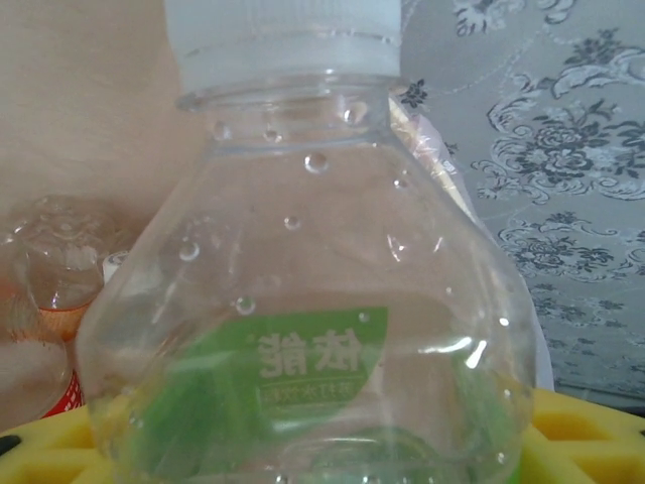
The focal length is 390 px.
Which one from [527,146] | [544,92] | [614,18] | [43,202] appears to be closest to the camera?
[614,18]

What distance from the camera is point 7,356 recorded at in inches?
8.67

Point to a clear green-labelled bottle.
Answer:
(323, 333)

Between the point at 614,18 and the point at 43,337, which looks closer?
the point at 614,18

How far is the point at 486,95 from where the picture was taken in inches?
4.98

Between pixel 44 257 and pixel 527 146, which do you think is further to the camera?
pixel 44 257

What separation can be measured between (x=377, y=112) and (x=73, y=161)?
167 millimetres

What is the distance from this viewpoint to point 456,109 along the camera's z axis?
0.450 ft

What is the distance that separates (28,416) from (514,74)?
0.951 ft

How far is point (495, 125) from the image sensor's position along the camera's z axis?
5.40 inches

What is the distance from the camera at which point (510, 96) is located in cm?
12.3

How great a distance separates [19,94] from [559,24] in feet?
0.60

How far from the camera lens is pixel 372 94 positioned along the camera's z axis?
0.11 metres

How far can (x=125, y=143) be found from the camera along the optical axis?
18.7 centimetres

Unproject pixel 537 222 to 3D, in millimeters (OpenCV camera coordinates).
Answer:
(99, -9, 181)

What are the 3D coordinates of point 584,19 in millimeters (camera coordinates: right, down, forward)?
(63, -54, 95)

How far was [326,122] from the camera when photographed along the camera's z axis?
0.354 feet

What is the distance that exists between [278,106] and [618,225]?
14.9 cm
